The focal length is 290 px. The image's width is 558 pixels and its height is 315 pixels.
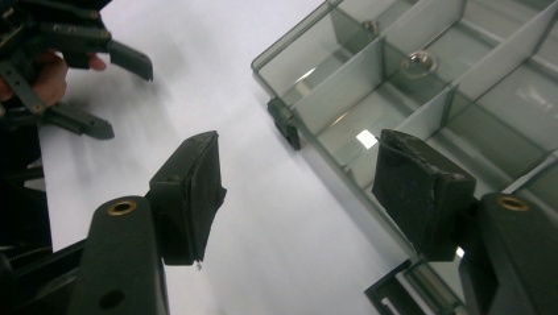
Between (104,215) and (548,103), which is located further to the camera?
(548,103)

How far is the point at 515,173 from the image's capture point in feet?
0.454

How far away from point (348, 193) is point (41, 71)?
27.4 centimetres

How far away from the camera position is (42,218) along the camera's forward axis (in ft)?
1.344

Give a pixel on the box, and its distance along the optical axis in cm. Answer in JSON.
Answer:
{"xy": [396, 111], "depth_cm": 18.1}

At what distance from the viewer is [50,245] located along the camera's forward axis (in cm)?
37.6

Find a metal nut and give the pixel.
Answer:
[420, 62]

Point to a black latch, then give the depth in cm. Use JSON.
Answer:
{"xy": [285, 125], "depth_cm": 17.2}

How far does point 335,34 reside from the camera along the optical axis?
20.6cm

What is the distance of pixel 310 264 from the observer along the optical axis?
6.48 inches

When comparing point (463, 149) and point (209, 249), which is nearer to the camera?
point (463, 149)

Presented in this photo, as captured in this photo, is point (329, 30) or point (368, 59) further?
point (329, 30)

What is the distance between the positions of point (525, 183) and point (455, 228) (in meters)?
0.094

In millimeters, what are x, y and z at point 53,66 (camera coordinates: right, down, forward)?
(-198, -80, 249)

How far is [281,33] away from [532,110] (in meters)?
0.181

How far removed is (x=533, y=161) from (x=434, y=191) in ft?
0.279

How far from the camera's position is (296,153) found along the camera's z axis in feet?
0.641

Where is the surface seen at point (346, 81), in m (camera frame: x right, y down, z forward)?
(0.040, -0.045, 0.169)

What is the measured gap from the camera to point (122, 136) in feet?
0.903

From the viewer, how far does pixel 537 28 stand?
5.42 inches
